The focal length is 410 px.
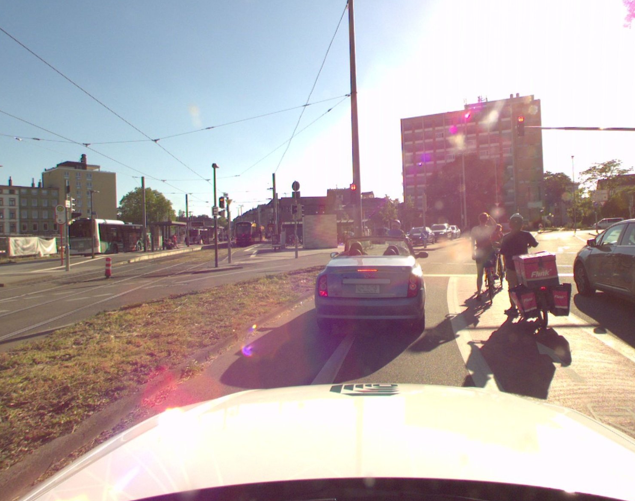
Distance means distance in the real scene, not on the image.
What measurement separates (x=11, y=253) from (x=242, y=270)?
28.5 m

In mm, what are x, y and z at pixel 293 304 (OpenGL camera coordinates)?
(-433, -1035, -8388)

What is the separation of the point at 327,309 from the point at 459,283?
20.4 feet

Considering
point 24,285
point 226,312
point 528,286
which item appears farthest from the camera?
point 24,285

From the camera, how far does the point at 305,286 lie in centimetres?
1039

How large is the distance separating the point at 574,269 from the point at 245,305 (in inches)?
288

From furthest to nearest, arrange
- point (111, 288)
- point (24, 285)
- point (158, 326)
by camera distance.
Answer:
point (24, 285) > point (111, 288) > point (158, 326)

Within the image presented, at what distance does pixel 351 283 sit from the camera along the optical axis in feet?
19.9

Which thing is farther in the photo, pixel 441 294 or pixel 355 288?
pixel 441 294

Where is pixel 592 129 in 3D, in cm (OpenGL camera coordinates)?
(1117, 486, -1552)

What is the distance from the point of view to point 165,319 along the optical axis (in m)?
7.11

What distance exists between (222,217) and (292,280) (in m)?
8.93

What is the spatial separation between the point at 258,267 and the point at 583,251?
14277mm

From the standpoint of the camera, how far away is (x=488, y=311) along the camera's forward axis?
7.19 meters

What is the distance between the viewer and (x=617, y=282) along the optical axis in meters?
6.76

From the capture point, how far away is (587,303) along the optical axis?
25.4ft

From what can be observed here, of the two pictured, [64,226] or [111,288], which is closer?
[111,288]

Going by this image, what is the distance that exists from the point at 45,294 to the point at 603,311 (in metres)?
14.4

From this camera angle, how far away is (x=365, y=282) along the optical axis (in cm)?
592

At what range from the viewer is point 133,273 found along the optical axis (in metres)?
19.4

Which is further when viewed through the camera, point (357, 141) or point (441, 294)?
point (357, 141)

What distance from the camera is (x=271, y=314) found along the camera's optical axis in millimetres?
7315

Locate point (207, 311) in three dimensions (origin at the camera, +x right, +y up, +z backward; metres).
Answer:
(-1.90, -1.04, -7.65)
